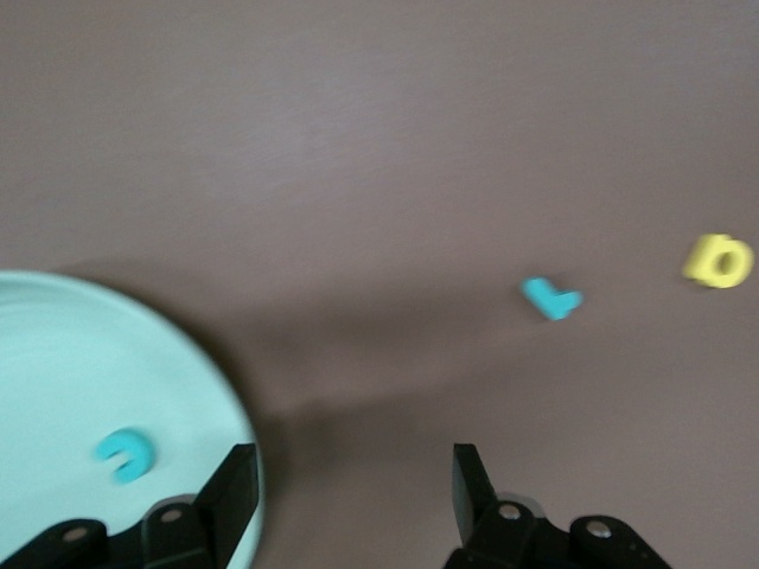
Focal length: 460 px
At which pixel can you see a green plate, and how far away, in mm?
column 71, row 378, 213 mm
